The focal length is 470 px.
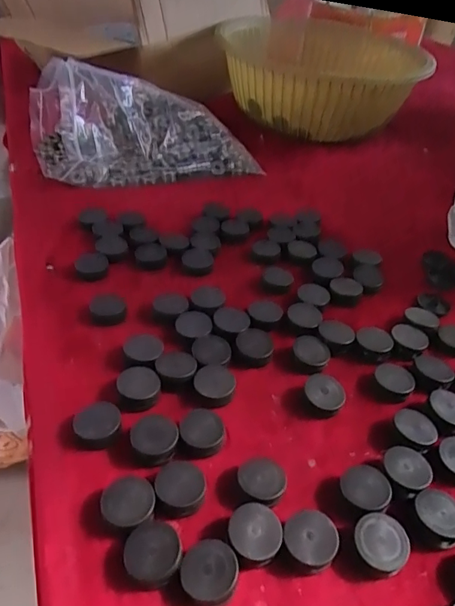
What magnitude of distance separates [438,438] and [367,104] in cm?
54.0

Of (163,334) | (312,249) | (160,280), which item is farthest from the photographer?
(312,249)

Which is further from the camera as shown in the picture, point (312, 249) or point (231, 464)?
point (312, 249)

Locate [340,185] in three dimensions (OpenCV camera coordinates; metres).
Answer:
(0.169, -0.176, 0.707)

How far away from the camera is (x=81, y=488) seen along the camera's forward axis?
314mm

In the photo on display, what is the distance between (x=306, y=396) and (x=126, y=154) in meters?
0.466

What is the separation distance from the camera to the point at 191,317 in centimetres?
42.6

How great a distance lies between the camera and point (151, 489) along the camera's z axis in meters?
0.305

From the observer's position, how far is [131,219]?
529mm

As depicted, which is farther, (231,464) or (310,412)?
(310,412)

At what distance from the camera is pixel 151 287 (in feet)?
1.517

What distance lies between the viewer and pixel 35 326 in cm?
42.2

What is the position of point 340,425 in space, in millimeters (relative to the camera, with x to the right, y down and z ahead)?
(88, 95, 369)

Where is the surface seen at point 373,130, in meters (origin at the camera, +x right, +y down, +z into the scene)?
(0.245, -0.289, 0.789)

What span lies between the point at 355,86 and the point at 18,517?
1029 millimetres

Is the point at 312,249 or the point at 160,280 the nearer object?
the point at 160,280

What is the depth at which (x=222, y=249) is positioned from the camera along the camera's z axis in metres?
0.522

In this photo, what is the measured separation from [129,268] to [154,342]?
113 mm

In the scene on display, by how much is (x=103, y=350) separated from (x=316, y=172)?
0.437m

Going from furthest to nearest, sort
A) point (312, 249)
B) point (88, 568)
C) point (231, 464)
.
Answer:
point (312, 249) > point (231, 464) > point (88, 568)

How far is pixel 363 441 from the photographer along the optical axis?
362 mm

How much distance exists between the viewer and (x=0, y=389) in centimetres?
72.7

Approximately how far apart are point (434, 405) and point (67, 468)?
0.278m
